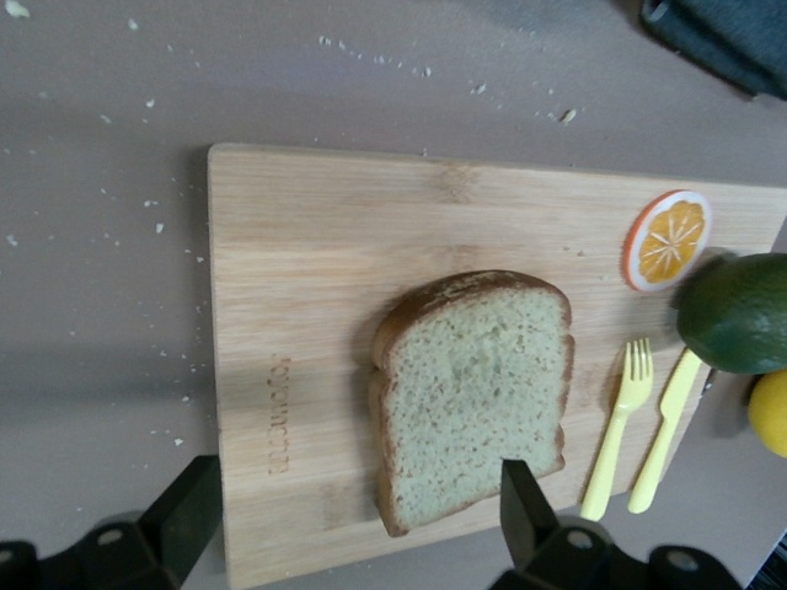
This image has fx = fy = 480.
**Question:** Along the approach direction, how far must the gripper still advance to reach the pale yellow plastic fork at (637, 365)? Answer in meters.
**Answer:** 0.122 m

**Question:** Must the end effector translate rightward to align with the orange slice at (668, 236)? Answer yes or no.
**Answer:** yes

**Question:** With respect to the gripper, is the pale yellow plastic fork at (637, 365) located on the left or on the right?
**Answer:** right

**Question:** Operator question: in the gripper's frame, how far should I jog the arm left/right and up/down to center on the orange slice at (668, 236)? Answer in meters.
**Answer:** right by 0.158 m, up by 0.081 m

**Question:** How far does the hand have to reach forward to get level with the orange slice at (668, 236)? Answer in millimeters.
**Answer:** 99 mm

